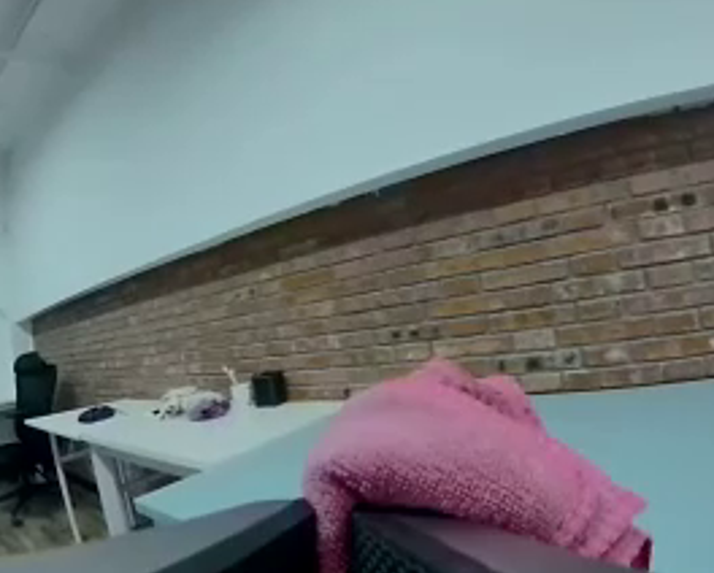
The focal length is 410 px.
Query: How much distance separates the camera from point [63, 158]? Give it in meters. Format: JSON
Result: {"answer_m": 2.353}
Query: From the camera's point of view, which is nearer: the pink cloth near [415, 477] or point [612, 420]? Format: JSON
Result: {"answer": "pink cloth near [415, 477]"}
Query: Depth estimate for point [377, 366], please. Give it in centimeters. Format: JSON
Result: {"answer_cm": 121.6}
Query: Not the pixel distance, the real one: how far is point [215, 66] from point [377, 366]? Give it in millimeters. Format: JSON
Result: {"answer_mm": 1284}
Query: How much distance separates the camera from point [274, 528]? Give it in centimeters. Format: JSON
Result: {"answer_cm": 8.5}
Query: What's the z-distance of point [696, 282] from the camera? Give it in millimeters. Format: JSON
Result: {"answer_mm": 774}
